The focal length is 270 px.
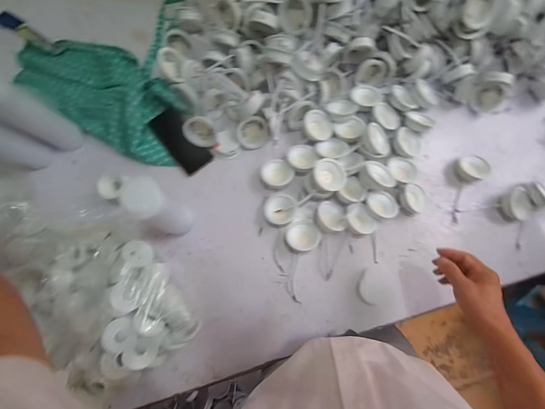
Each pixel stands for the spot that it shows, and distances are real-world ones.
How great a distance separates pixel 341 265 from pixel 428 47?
0.517m

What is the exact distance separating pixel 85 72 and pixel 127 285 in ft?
1.728

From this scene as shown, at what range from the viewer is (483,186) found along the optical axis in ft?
2.029

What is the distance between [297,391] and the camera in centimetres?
33.3

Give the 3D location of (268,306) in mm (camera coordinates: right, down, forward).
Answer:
(-7, 220, 579)

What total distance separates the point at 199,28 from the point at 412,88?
21.29 inches

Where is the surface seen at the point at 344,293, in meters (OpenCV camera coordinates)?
(0.157, 0.193, 0.577)

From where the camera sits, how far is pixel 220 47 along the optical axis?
1.999ft

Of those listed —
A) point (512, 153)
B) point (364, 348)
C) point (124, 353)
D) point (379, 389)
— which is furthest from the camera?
point (512, 153)

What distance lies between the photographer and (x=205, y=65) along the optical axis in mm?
633

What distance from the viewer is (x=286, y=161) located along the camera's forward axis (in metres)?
0.610

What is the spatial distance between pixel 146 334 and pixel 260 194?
362 millimetres

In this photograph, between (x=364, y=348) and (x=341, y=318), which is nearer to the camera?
(x=364, y=348)

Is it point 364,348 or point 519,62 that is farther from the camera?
point 519,62

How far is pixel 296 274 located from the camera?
0.581 metres

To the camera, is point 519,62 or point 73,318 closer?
point 73,318

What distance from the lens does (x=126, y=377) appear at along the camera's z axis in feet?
1.684

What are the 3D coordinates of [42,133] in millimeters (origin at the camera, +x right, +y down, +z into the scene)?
(-472, -144, 574)

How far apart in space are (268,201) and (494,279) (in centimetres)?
41.5

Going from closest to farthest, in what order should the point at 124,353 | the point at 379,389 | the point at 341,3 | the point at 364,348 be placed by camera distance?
the point at 379,389
the point at 364,348
the point at 124,353
the point at 341,3

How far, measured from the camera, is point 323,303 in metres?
0.575

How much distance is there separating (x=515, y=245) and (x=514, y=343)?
334 millimetres

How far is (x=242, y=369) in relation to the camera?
55.9cm
